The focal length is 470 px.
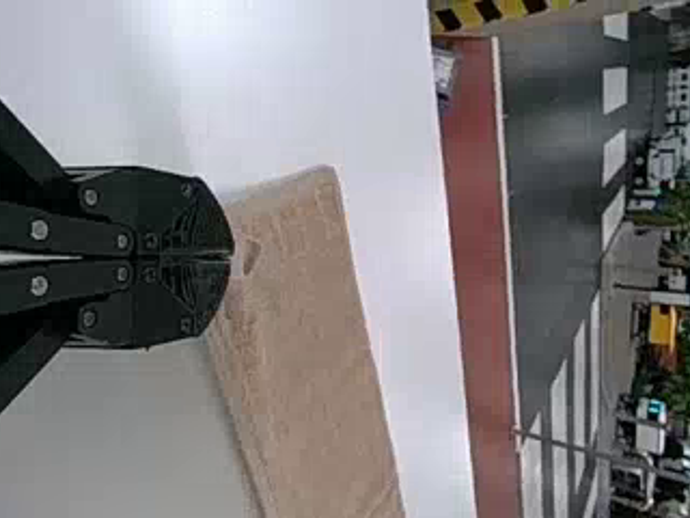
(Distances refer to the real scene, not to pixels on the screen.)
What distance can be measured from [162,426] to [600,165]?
6.367m

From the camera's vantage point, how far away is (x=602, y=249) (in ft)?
19.728

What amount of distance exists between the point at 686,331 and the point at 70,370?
12.459 m

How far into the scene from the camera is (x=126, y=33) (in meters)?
0.323

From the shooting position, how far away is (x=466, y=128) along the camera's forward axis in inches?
103.61

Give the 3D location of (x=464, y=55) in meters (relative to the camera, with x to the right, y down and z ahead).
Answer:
(0.668, -1.135, 2.530)

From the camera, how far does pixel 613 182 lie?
21.002ft

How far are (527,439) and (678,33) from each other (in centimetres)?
1213.8

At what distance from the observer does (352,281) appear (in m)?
0.494

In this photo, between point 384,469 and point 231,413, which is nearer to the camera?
point 231,413

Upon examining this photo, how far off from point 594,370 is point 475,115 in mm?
4760

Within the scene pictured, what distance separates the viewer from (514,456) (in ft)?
11.998

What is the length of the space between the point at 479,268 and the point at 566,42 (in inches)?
102.43

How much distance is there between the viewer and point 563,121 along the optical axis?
419.4 cm

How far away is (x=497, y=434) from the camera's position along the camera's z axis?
11.088 feet

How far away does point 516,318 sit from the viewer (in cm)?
349.4

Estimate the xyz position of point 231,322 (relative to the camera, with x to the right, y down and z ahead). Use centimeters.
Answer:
(-8.9, 5.1, 38.3)

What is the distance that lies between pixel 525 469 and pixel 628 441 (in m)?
4.641

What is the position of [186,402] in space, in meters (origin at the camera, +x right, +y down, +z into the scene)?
(-0.124, 0.114, 0.383)

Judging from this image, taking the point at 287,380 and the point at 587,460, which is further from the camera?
the point at 587,460

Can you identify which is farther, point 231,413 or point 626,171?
point 626,171

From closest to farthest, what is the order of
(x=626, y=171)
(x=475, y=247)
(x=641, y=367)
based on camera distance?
(x=475, y=247) → (x=626, y=171) → (x=641, y=367)

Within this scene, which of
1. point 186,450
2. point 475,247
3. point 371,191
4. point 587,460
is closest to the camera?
point 186,450
